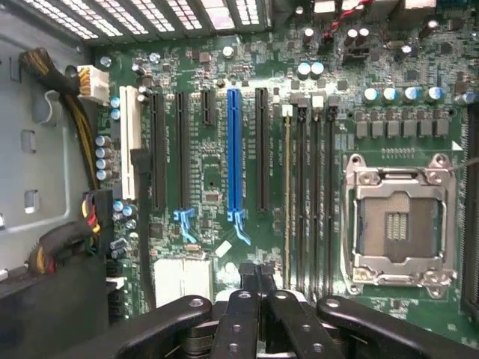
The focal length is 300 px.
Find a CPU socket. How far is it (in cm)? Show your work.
Location: (397, 224)
Endpoints: (398, 167), (398, 285)
Size in pixels = 285 - 167 = 118 px
True size ≈ 8.4 cm
Distance = focal length × true size / size in pixels = 300 × 8.4 / 118 = 21.4 cm
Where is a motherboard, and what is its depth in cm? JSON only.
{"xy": [216, 187], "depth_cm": 23.1}
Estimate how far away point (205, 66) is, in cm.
22.7
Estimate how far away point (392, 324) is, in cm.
8.8
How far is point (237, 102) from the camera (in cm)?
21.5
